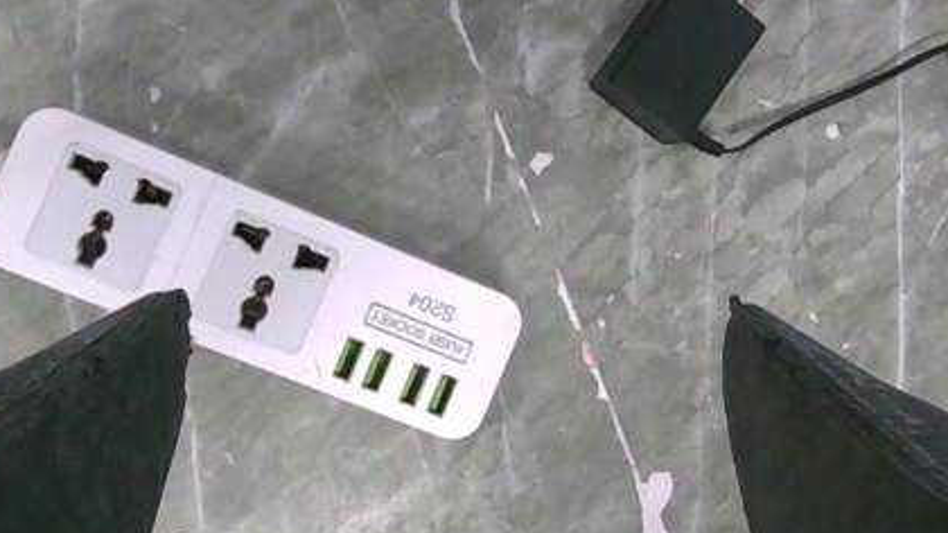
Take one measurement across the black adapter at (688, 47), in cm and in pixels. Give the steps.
Real size ≈ 3.8 cm
Edges: (640, 13), (733, 78)
Apparent size = √((733 - 640)² + (78 - 13)²) = 113 px
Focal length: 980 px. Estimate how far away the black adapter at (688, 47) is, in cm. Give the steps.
Distance from the camera = focal length × real size / apparent size = 980 × 3.8 / 113 = 33.0 cm
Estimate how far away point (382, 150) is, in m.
0.324
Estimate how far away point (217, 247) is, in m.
0.286
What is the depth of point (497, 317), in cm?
30.4
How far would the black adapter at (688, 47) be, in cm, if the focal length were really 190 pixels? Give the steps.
Distance from the camera = focal length × real size / apparent size = 190 × 3.8 / 113 = 6.4 cm
